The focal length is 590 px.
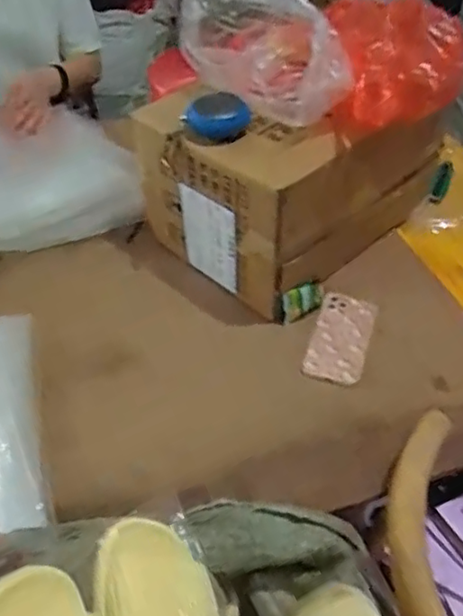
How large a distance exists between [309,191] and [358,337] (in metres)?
0.23

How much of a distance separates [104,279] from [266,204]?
0.33 meters

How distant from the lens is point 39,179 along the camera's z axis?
1282mm

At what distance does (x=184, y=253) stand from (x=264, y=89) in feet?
0.87

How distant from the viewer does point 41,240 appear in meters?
0.94

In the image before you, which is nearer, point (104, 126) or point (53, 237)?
point (53, 237)

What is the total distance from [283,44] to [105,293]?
1.457ft

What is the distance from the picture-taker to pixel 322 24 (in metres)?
0.71

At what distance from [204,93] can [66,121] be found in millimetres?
569

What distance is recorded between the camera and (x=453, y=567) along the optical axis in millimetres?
736

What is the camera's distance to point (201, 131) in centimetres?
76.5

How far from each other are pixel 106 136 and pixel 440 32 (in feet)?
2.37

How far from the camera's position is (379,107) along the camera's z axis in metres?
0.68

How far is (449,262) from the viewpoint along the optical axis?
1027mm

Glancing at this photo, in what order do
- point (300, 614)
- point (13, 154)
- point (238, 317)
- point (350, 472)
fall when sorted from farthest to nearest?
point (13, 154) → point (238, 317) → point (350, 472) → point (300, 614)

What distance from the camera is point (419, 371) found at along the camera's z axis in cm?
79.8

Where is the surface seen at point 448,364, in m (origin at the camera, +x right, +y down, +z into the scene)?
(0.293, 0.077, 0.799)

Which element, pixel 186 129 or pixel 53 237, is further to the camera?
pixel 53 237

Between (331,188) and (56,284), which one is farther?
(56,284)

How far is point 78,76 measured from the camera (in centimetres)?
132.3

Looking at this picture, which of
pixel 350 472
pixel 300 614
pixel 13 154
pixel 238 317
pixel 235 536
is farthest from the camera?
pixel 13 154

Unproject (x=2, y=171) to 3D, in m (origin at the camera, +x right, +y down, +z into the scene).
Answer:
(-0.491, -0.293, 1.249)

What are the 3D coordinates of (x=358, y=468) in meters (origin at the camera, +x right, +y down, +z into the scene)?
(0.153, 0.194, 0.703)
